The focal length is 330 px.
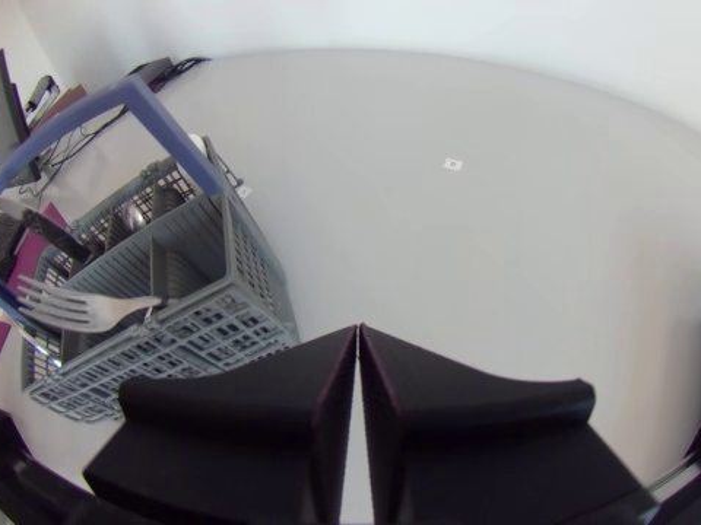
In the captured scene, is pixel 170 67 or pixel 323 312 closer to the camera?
pixel 323 312

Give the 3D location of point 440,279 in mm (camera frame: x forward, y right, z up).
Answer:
(257, 71, -14)

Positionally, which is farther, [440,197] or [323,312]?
[440,197]

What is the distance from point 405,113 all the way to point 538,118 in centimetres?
17.2

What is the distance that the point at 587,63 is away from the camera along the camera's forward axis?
336mm

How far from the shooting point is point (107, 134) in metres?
0.653

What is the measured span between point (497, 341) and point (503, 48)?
1.490 ft

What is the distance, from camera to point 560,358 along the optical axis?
20.0 centimetres

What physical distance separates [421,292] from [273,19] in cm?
64.9

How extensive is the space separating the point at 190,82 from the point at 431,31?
0.574 meters

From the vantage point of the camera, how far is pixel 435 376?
2.25 inches

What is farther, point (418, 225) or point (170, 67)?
point (170, 67)

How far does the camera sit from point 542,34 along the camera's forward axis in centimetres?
34.4

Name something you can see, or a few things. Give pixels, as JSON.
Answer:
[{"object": "fork", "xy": [92, 308]}, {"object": "basket", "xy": [212, 330]}]

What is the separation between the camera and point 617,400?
0.554ft

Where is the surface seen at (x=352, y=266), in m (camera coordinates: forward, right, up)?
(0.281, 0.002, -0.003)

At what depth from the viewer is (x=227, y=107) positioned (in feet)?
1.670

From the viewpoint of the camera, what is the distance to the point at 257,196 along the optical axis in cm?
35.6
